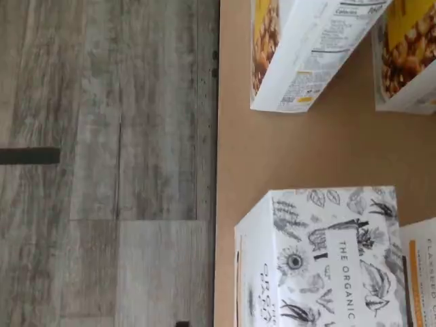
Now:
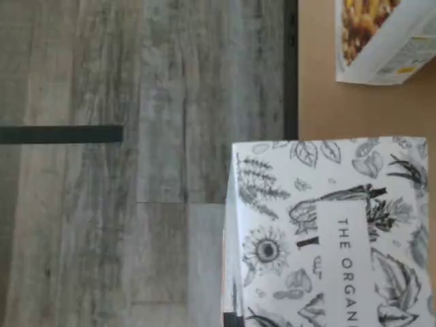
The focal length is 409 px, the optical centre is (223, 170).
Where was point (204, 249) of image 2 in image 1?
[133, 264]
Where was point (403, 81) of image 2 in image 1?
[307, 109]
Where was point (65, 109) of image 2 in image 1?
[6, 132]
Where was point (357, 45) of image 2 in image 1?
[259, 77]
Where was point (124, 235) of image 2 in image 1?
[56, 251]
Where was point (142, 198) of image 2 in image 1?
[75, 216]
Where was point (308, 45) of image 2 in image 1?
[226, 77]
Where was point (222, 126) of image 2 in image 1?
[155, 149]
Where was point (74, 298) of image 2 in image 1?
[5, 311]
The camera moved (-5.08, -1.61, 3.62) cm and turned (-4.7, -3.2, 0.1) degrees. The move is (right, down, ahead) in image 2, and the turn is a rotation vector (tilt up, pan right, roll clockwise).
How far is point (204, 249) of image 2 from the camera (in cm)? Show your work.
Same point in image 1: (133, 264)
Lens distortion: small
With the camera's turn undone = (133, 264) rotated by (4.7, 3.2, -0.1) degrees = (158, 229)
Shift in x = 158 - 204 = -46 px
Pixels from centre = 158 - 223 = -65 px
Depth = (focal length * move right - pixels from centre * move ahead) / shift = (409 * (-5.08) - (-65) * 3.62) / (-46) = (-2077.72 - (-235.3)) / (-46) = -1842.42 / (-46) = 40.1 cm
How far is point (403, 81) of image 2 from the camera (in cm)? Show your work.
Same point in image 1: (307, 109)
Lens distortion: small
With the camera's turn undone = (307, 109) rotated by (4.7, 3.2, -0.1) degrees = (333, 73)
Shift in x = 333 - 403 = -70 px
Pixels from centre = 333 - 223 = 110 px
Depth = (focal length * move right - pixels from centre * move ahead) / shift = (409 * (-5.08) - 110 * 3.62) / (-70) = (-2077.72 - 398.2) / (-70) = -2475.92 / (-70) = 35.4 cm
